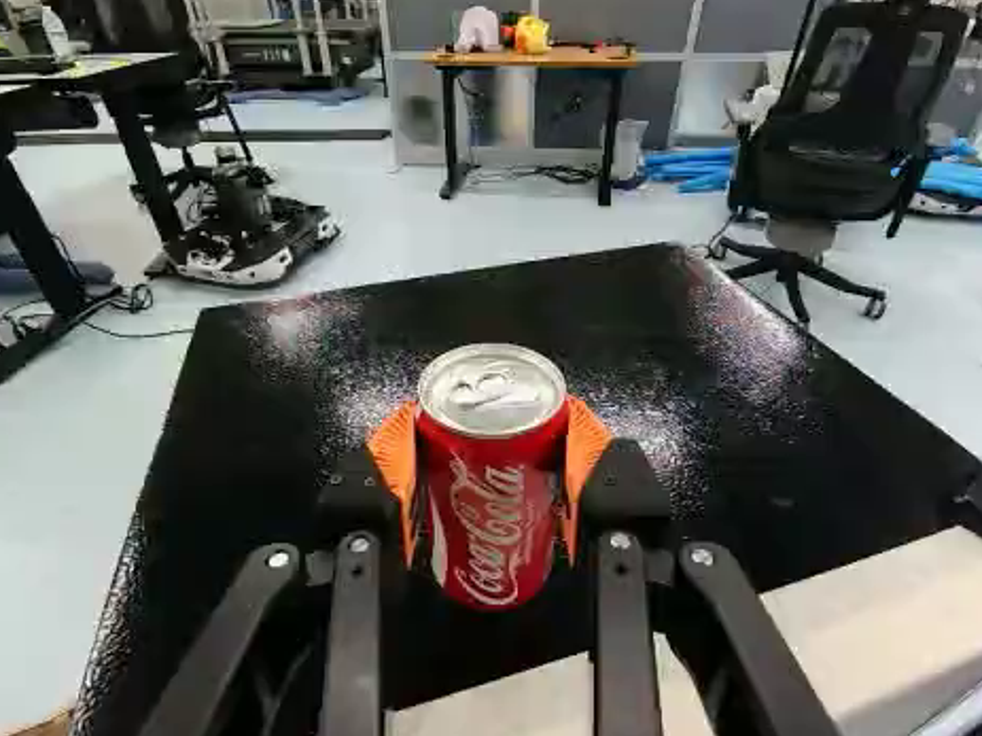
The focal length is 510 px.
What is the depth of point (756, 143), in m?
1.673
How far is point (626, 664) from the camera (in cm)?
9.8
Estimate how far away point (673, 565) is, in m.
0.127
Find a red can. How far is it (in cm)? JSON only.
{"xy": [493, 399], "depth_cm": 18.1}
